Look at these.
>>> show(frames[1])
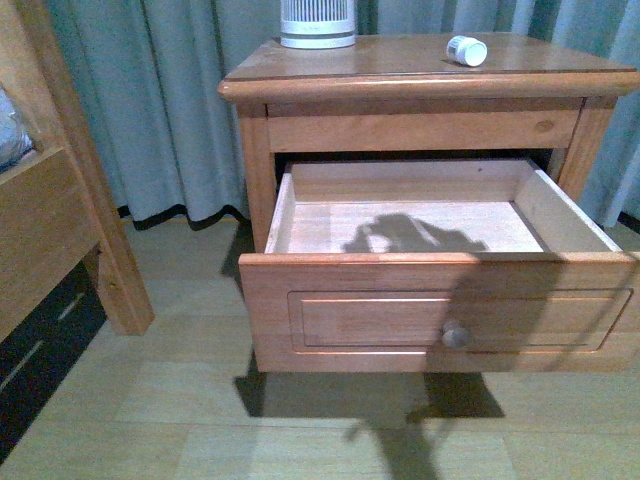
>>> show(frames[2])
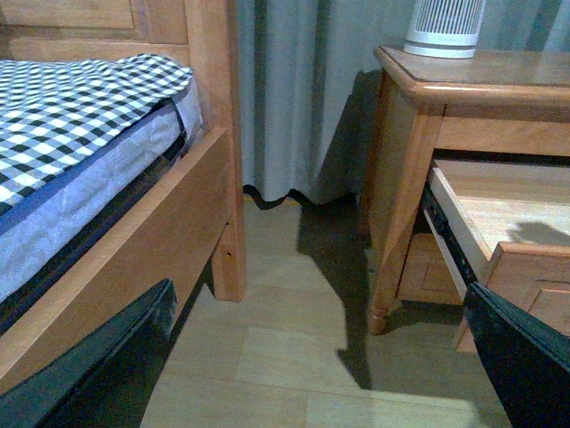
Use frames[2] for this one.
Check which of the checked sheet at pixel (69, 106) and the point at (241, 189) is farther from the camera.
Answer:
The point at (241, 189).
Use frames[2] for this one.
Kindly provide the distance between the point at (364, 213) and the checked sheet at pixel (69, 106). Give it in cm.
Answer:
73.9 cm.
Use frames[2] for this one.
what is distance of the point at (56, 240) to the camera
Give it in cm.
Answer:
24.1 cm.
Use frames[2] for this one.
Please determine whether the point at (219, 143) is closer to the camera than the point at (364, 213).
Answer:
Yes.
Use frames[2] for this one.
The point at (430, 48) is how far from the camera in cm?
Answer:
63.2 cm.
